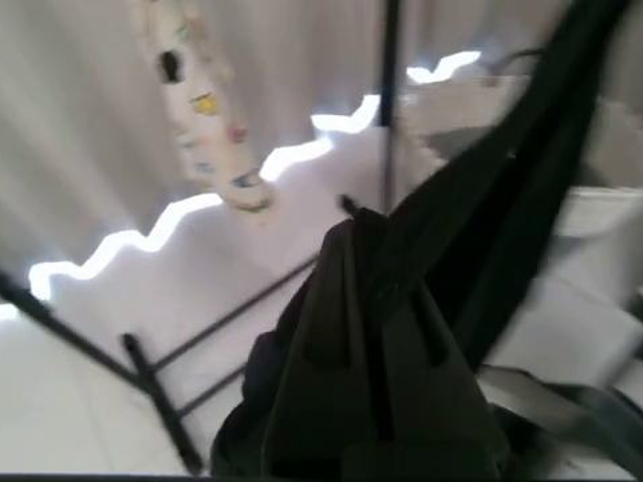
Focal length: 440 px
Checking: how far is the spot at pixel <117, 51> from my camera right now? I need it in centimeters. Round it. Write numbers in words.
one hundred centimetres
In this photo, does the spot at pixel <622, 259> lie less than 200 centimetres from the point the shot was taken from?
yes
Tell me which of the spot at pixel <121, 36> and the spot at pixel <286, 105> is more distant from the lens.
the spot at pixel <286, 105>
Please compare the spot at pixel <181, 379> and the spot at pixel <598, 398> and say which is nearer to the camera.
the spot at pixel <598, 398>
